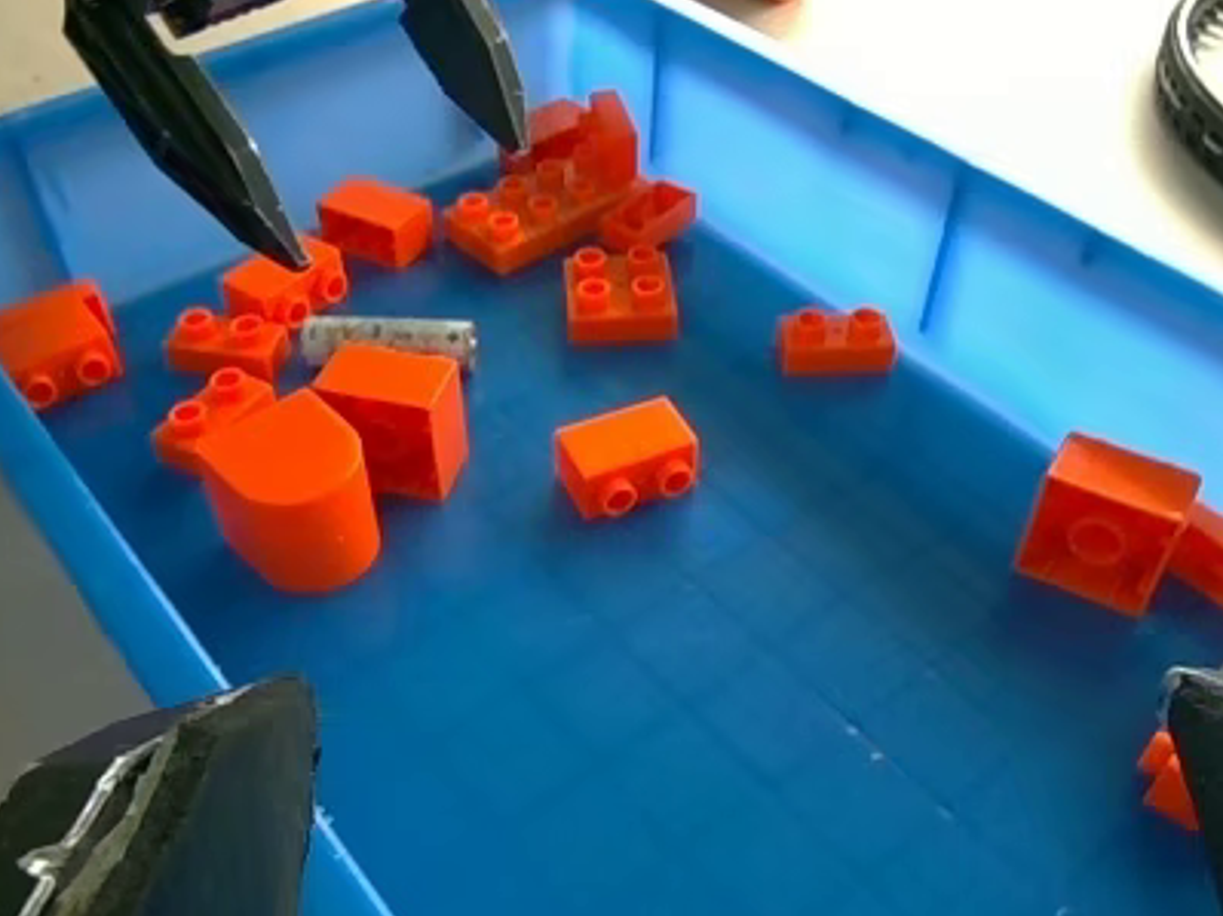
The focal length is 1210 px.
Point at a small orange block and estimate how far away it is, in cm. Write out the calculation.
Position in the image: (632, 454)
Endpoints: (563, 480), (693, 437)
Apparent span = √((693 - 563)² + (480 - 437)²) = 137 px
Real span ≈ 3.3 cm
Distance = focal length × real span / apparent span = 1210 × 3.3 / 137 = 29.1 cm
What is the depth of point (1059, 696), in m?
0.258
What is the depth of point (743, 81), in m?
0.342
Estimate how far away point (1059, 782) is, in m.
0.245
